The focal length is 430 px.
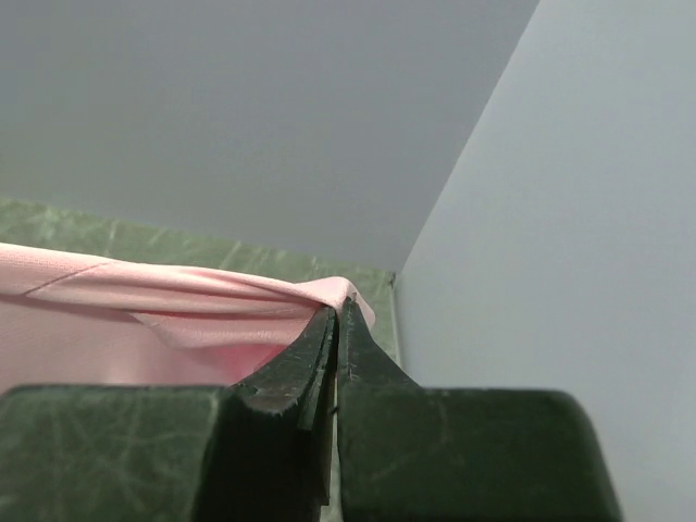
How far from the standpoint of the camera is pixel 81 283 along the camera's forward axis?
0.15 metres

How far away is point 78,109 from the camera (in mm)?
704

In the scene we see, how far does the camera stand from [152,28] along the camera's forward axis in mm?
628

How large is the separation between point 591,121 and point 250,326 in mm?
464

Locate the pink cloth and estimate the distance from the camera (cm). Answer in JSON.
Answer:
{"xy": [163, 288], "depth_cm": 15.1}

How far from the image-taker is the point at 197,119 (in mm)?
722

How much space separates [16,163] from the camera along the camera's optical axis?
767 millimetres

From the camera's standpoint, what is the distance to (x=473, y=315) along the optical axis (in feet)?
2.04

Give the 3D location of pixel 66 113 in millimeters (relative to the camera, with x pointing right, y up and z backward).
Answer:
(-485, 243, -708)

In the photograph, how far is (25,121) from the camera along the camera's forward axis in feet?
2.34

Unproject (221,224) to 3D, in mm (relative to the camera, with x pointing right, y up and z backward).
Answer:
(-276, 70, -873)

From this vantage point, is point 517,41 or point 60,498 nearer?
point 60,498

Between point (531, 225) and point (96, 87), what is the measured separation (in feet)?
2.28

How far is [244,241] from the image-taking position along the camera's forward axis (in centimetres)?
90.0

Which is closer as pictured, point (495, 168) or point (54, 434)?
point (54, 434)

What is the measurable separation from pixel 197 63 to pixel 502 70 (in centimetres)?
48.5

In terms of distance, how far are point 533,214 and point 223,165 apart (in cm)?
54.1

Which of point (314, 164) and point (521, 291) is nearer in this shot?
point (521, 291)
